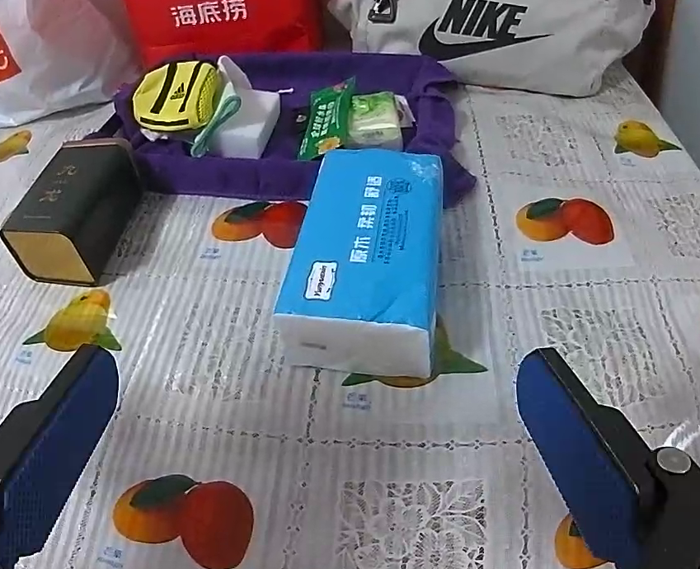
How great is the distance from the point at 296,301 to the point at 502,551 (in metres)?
0.180

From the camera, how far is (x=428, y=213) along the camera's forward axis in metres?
0.319

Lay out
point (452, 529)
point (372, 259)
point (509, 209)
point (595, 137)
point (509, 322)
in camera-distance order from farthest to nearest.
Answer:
1. point (595, 137)
2. point (509, 209)
3. point (509, 322)
4. point (372, 259)
5. point (452, 529)

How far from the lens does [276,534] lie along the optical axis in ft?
0.820

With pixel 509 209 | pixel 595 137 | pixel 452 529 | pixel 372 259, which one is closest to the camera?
pixel 452 529

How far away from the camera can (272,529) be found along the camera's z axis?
0.825 ft

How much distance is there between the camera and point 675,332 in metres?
0.306

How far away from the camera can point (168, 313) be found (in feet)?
1.162

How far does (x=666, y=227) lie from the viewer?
370mm

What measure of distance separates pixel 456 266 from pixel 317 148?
6.64 inches

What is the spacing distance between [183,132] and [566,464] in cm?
45.0

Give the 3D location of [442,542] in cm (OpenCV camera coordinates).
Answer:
(4.9, 13.7, 24.1)

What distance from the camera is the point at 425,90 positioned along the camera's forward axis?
0.456 metres

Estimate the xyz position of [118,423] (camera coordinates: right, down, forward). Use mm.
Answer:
(-146, 94, 295)

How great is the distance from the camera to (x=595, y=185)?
16.14 inches

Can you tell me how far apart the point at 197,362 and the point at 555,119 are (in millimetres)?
412

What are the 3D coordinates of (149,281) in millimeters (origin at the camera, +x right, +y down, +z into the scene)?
(-156, 1, 376)

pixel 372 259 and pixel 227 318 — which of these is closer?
pixel 372 259

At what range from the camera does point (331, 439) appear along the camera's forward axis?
285 mm

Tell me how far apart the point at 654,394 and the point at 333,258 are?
0.737ft

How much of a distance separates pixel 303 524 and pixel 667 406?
230 millimetres

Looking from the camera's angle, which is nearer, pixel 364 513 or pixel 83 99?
pixel 364 513

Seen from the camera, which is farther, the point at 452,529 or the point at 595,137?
the point at 595,137
